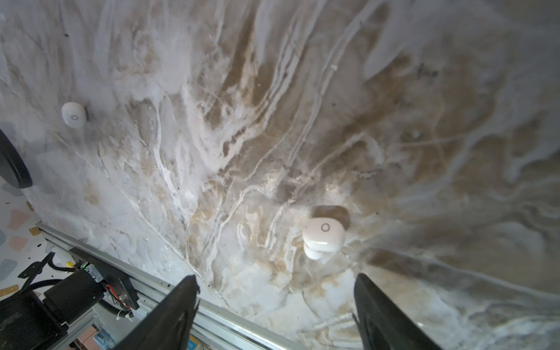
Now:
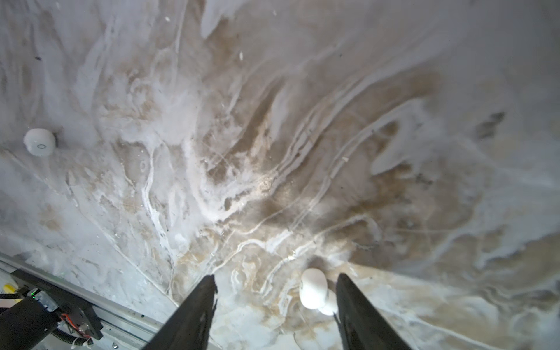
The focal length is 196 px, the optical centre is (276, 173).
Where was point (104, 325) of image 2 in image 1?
[140, 297]
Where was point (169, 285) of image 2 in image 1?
[185, 248]
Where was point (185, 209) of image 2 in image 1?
[190, 162]
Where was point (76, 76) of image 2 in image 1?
[94, 44]
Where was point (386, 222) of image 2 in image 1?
[388, 138]
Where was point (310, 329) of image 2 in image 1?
[318, 285]
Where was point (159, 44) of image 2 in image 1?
out of view
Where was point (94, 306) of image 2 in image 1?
[130, 278]
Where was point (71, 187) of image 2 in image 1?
[102, 159]
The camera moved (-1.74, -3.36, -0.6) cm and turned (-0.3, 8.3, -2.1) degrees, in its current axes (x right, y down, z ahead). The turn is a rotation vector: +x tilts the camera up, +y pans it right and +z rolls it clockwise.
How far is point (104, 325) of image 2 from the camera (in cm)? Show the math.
Match in image 1: (140, 297)
Lens distortion: small, but non-square pixels can throw off triangulation
Depth: about 29.1 cm
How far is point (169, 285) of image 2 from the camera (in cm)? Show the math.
Match in image 1: (185, 248)
Lens distortion: small, but non-square pixels can throw off triangulation
Depth: about 18.0 cm
